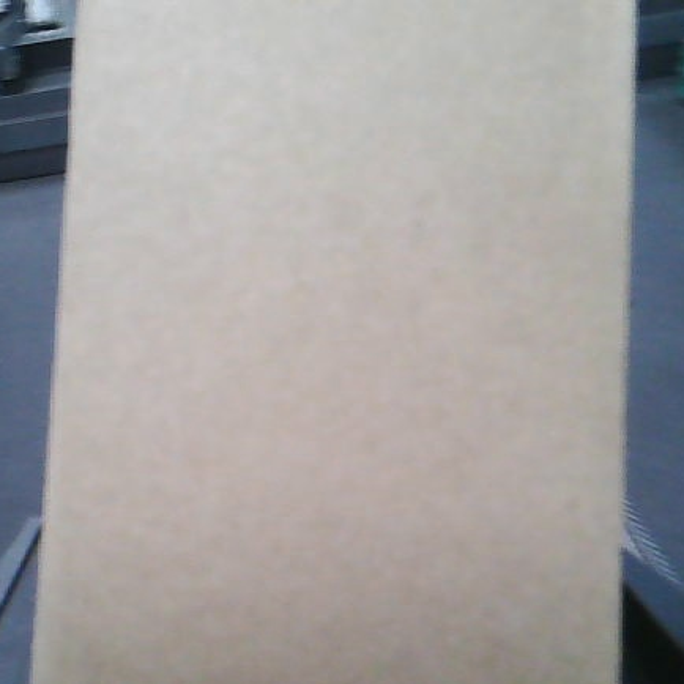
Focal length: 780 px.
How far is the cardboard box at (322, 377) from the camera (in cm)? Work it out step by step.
Real span ~ 5.5 cm
Endpoints: (54, 371), (624, 385)
Span in pixels = sqrt((624 - 54)**2 + (385 - 371)**2) = 570 px
Depth = focal length * real span / span in pixels = 780 * 5.5 / 570 = 7.5 cm
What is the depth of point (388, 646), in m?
0.075
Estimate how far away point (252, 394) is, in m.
0.075
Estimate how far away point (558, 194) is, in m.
0.075
